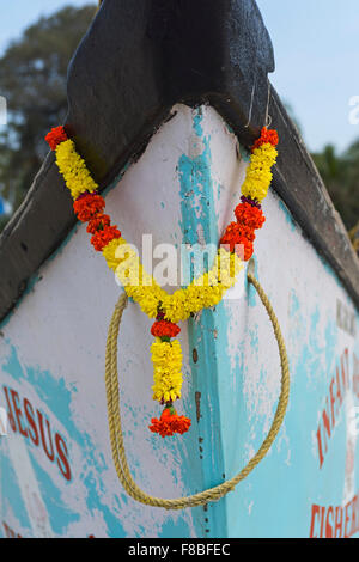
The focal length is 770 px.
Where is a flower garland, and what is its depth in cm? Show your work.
Position in the image: (148, 285)
Edge pixels: (62, 127), (184, 431)
Span in the image = sqrt((184 - 62)^2 + (431 - 127)^2) = 328 px
True span: about 61.0 cm
Depth = focal length * true span / span in the image = 770 * 61.0 / 328 = 143.2 cm
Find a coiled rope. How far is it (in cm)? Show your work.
Position in the image: (117, 416)
Edge pixels: (117, 471), (280, 337)
Span in the image = sqrt((280 - 117)^2 + (471 - 337)^2) = 211 px
True span: about 40.7 cm
Depth = focal length * true span / span in the image = 770 * 40.7 / 211 = 148.5 cm
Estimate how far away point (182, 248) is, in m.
1.428
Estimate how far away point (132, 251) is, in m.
1.471
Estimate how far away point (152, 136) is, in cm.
143.3
